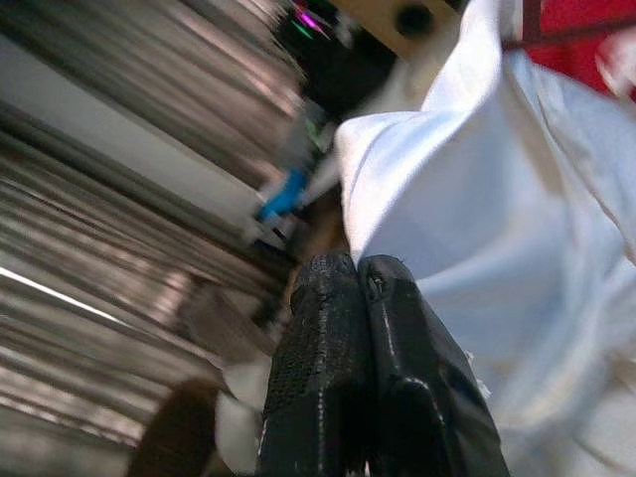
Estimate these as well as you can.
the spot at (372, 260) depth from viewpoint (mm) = 87
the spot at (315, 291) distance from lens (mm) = 78
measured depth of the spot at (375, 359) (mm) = 64
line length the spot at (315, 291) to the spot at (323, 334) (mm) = 13
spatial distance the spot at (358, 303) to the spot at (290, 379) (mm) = 21
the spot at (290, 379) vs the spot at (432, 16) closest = spot at (290, 379)
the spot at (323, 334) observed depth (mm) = 66
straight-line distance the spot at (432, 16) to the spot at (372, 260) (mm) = 1143
